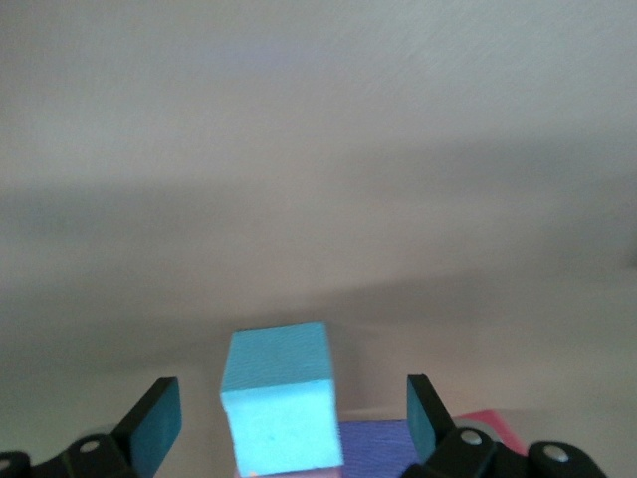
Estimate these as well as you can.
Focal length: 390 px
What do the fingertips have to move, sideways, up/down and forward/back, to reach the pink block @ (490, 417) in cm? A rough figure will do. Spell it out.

Right: fourteen centimetres, down: eight centimetres, forward: eleven centimetres.

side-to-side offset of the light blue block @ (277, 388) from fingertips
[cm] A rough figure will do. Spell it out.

Left: one centimetre.

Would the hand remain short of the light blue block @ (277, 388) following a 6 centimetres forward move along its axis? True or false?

False.

